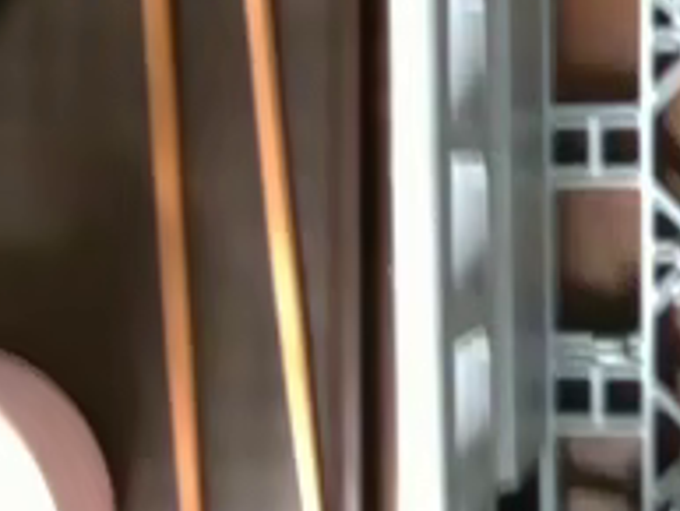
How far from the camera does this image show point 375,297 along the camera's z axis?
1.095ft

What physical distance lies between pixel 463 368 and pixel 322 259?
10.0 centimetres

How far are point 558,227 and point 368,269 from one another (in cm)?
5.8

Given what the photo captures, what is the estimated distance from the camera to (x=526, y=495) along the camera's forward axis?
1.038 feet

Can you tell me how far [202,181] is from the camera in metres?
0.351

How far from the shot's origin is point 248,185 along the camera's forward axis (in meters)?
0.346

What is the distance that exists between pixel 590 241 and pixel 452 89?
8.7 cm

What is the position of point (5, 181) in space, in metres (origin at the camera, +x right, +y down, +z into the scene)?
(-0.100, -0.023, 0.374)

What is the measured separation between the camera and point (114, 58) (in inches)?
14.07

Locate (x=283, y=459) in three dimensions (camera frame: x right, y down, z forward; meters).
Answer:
(-0.015, 0.061, 0.350)

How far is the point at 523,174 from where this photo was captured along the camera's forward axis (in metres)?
0.285

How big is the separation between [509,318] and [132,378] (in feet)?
0.454

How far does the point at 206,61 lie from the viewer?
34.7 cm

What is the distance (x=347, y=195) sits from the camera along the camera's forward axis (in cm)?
33.4

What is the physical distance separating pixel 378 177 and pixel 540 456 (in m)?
0.091

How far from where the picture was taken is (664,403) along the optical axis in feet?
0.981

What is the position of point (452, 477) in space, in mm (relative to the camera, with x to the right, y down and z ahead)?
(24, 46, 240)

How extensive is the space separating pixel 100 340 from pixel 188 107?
77 mm
